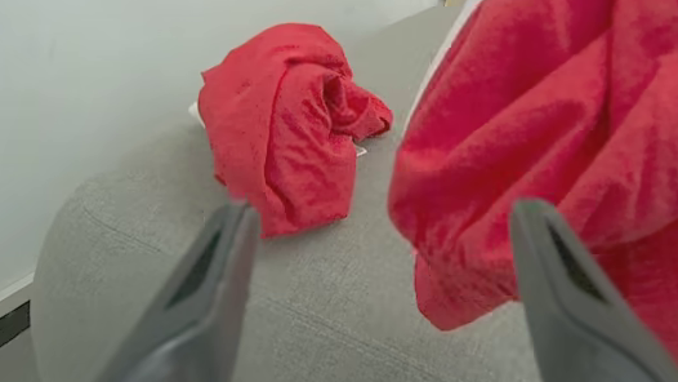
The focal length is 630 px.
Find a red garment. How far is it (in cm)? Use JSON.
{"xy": [285, 110], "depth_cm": 42.4}
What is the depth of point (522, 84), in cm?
19.3
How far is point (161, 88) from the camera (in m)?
0.87
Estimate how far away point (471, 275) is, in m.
0.19
